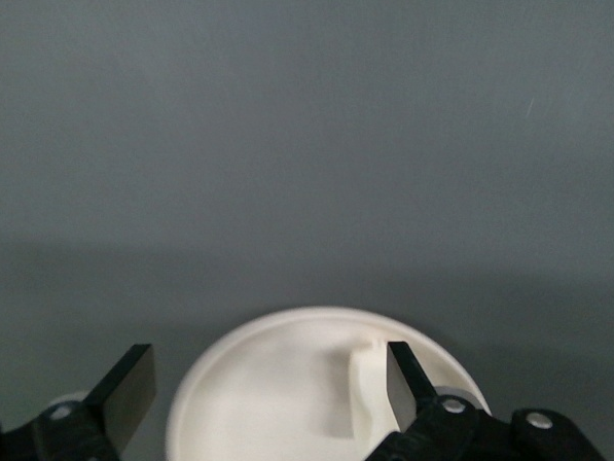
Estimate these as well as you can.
Lining up the fingers on the small off-white bun at (366, 384) means moving them 56 mm right and 56 mm down.
The small off-white bun at (366, 384) lies ahead of the gripper tips, along the gripper axis, by 94 mm.
